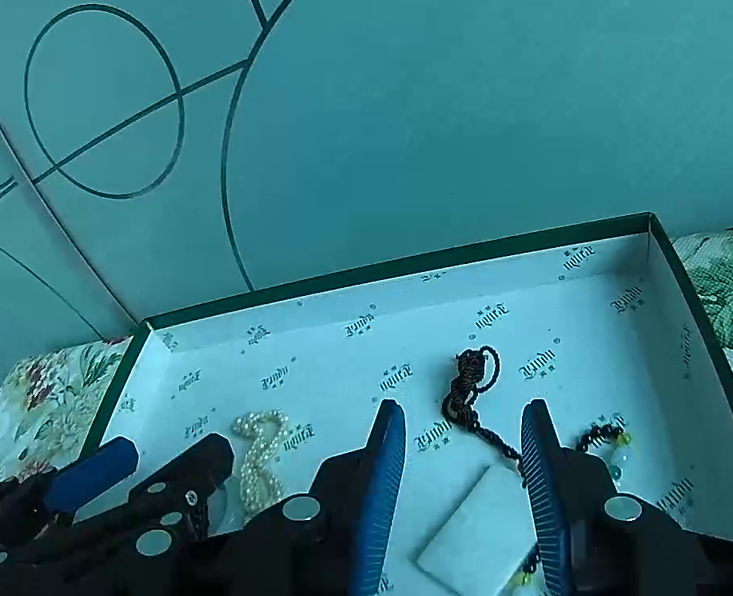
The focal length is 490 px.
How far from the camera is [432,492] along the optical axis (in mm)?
197

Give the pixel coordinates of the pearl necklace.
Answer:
[260, 458]

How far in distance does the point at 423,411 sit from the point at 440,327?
52 mm

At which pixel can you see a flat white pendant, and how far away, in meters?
[476,537], 0.174 meters

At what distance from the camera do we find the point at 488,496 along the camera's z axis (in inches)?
7.27

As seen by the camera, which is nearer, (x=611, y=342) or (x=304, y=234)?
(x=611, y=342)

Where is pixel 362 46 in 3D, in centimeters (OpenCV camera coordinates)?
(-0.7, -13.5, 24.3)

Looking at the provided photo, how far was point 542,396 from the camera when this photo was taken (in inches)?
8.19

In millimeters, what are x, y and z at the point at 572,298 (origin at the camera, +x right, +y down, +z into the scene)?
(105, 0, 238)

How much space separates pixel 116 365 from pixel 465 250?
0.986 feet

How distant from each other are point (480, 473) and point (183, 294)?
30.3cm

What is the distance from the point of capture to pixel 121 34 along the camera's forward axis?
251mm

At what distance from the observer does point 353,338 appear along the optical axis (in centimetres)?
28.1

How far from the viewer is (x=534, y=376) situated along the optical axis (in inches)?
8.54

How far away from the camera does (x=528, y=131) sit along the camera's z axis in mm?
259

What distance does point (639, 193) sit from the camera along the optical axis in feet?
0.885

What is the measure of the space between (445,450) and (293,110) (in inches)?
8.09

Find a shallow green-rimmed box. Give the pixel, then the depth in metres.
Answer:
(383, 268), 0.269 metres

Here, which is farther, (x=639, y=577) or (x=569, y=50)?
(x=569, y=50)

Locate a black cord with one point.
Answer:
(468,390)

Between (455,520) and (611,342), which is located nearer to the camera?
(455,520)
